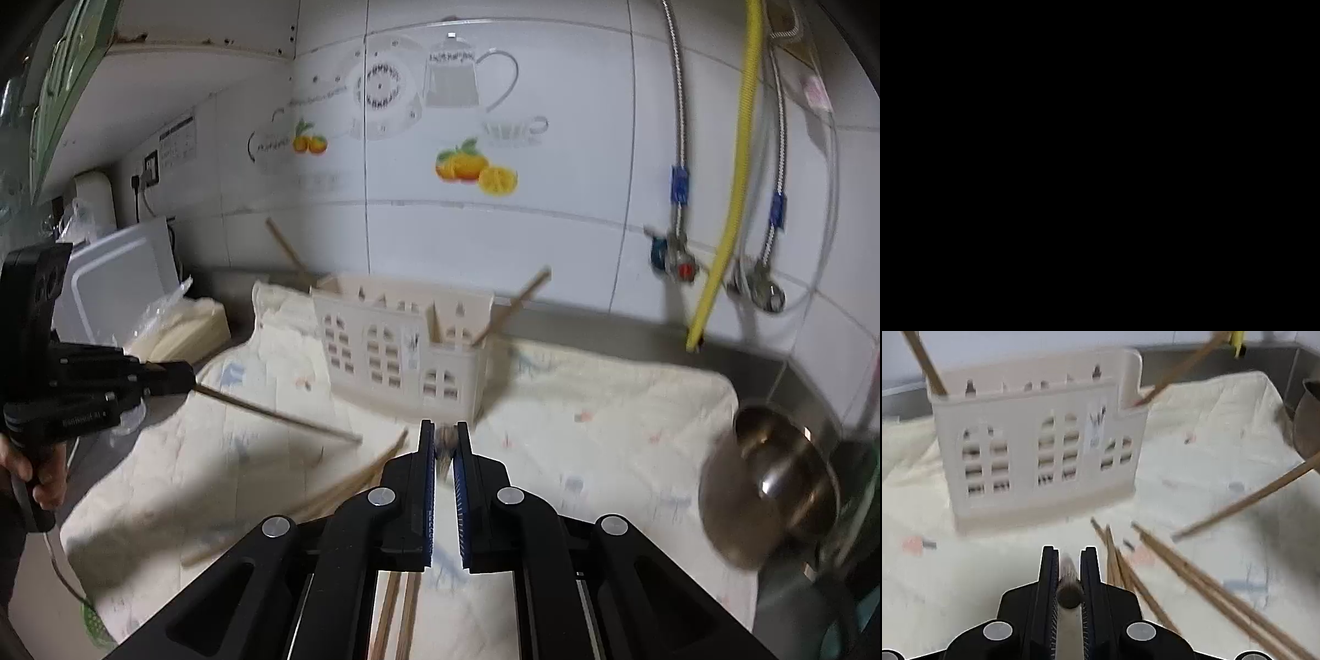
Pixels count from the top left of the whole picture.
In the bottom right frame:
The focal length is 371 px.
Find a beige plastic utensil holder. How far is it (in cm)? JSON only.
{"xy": [1043, 462], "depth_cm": 31.3}
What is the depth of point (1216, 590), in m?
0.290
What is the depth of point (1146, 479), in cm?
41.7
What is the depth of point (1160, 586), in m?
0.296
